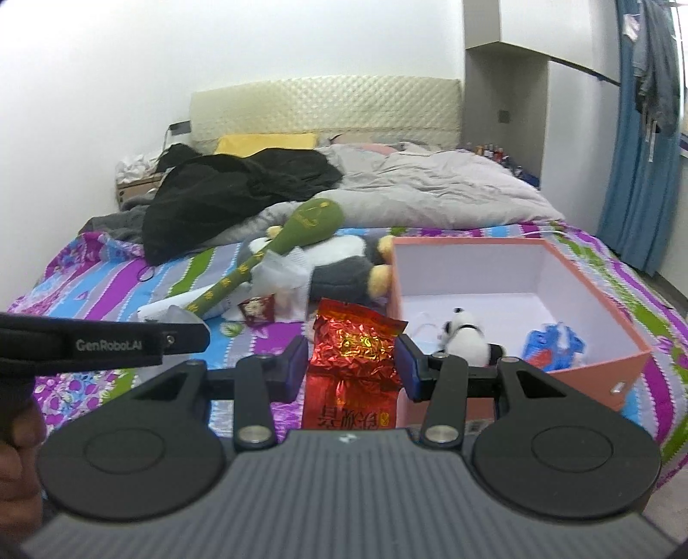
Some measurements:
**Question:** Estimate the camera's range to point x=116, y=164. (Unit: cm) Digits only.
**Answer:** 157

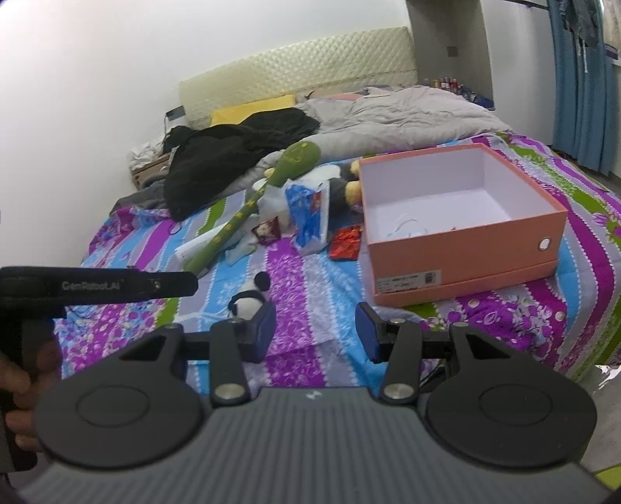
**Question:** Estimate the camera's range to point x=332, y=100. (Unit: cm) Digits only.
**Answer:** 131

